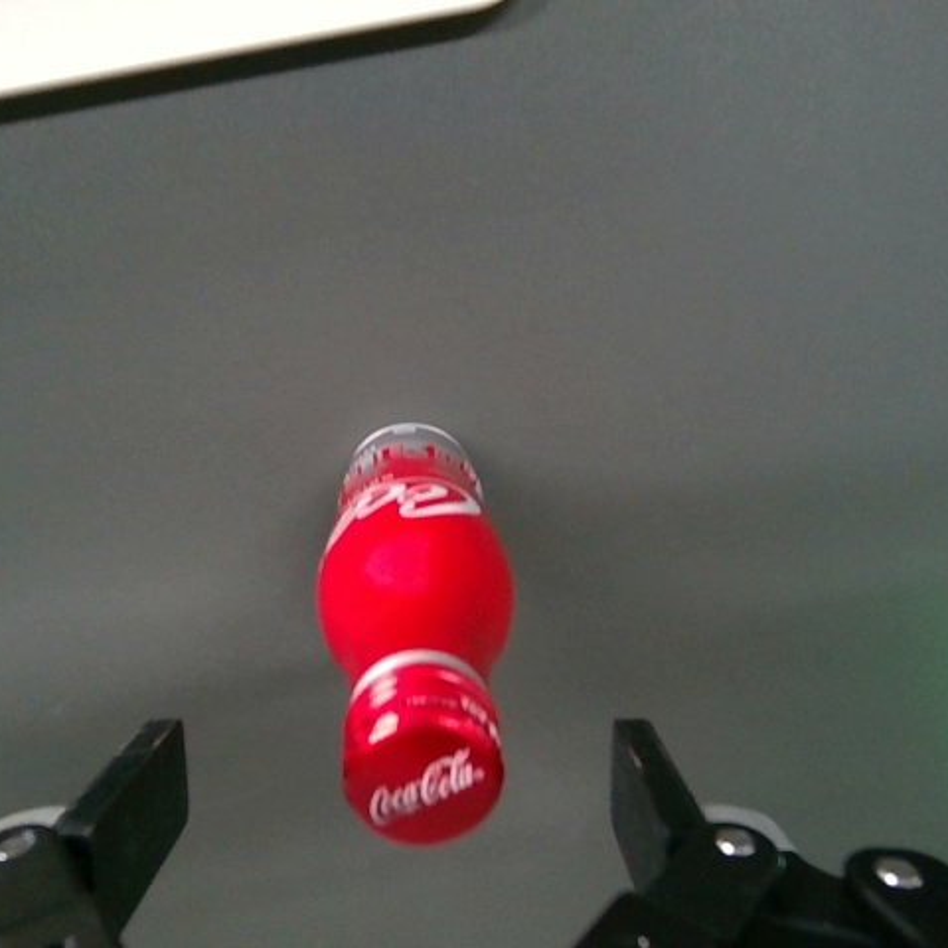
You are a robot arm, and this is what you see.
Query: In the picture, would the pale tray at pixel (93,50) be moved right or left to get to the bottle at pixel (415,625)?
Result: Right
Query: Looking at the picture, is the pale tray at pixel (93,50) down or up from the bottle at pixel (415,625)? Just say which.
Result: Up
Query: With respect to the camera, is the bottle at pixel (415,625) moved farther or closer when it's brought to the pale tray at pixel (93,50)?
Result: Farther
